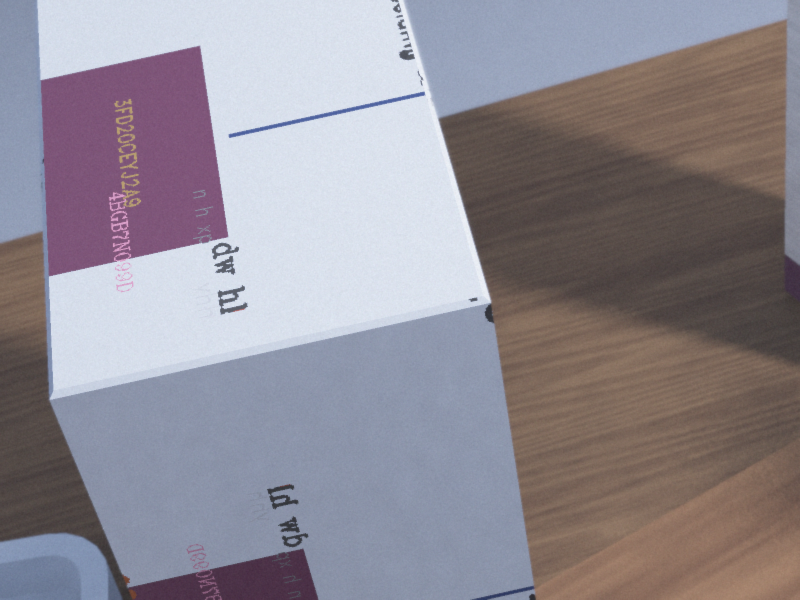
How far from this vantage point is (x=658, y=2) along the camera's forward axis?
1670mm

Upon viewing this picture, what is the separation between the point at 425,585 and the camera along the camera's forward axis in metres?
0.286

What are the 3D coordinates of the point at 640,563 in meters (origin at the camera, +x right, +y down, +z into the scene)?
(0.060, 0.066, 0.456)

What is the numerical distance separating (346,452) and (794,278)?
0.272 meters

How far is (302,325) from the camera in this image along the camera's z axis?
0.246 m

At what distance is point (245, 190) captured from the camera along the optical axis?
267mm

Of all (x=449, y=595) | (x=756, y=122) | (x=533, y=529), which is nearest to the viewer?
(x=449, y=595)

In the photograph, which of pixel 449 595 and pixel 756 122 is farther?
pixel 756 122

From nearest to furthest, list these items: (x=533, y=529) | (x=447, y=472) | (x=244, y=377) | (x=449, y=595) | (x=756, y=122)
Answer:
(x=244, y=377), (x=447, y=472), (x=449, y=595), (x=533, y=529), (x=756, y=122)

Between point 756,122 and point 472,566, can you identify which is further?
point 756,122

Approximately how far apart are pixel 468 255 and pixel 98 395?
53 mm

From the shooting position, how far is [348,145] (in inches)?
10.68

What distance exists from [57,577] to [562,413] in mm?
140

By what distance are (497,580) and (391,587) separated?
0.017 meters

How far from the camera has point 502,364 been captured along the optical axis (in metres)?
0.511

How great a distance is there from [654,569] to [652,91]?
187 mm

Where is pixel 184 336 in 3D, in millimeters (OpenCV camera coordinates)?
(-29, 5, 248)

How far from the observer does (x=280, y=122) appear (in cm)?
27.7

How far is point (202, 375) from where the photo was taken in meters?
0.246

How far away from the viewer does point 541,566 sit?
46.1cm

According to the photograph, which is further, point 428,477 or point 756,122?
point 756,122

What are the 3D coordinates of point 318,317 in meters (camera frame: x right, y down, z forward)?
(-0.011, 0.002, 0.247)

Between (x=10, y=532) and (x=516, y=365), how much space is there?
14.5cm
